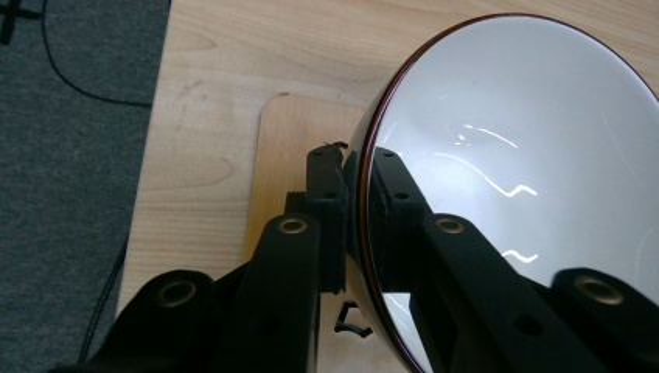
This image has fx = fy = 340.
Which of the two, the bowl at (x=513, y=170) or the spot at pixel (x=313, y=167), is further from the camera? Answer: The bowl at (x=513, y=170)
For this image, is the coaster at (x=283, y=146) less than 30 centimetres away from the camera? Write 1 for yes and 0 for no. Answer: 1
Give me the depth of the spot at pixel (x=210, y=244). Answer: About 16.1 centimetres
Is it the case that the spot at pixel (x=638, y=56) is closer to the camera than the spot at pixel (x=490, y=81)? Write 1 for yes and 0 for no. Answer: 0
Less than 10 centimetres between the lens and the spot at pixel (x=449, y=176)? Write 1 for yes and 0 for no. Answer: 0
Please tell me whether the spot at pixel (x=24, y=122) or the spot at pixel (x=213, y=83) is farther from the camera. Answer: The spot at pixel (x=24, y=122)
